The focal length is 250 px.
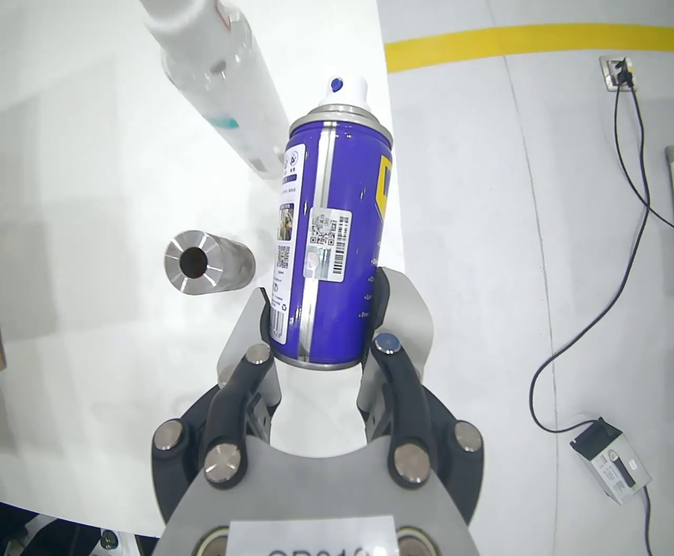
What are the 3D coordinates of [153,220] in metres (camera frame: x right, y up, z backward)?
(-0.146, 0.044, -0.206)

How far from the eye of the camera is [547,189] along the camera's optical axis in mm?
703

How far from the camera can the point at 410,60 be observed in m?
0.74

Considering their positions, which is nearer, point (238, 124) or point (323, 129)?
point (323, 129)

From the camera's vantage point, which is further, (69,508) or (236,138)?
(69,508)

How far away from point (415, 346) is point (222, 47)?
0.13 metres

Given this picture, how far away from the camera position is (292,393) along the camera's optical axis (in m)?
0.20

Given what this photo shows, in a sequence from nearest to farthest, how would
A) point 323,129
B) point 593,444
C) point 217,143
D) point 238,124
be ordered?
point 323,129 < point 238,124 < point 217,143 < point 593,444

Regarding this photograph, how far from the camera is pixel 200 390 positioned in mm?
210

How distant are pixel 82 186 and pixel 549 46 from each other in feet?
3.95

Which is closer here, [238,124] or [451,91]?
[238,124]

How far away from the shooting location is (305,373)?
0.655 feet

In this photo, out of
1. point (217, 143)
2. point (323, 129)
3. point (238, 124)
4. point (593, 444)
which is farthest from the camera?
point (593, 444)

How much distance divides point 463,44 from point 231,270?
1.02 metres

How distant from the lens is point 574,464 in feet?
2.24

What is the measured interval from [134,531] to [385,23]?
124.0 centimetres

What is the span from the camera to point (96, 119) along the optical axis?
20.6cm

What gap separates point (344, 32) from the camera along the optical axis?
18.4 centimetres

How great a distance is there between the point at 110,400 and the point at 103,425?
0.089 ft

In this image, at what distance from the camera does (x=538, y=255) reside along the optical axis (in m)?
0.70

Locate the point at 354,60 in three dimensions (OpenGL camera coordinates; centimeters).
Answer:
(1.8, 16.1, -18.4)

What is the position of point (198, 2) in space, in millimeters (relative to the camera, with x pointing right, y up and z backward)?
(-41, 84, -71)

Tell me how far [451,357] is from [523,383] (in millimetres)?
216
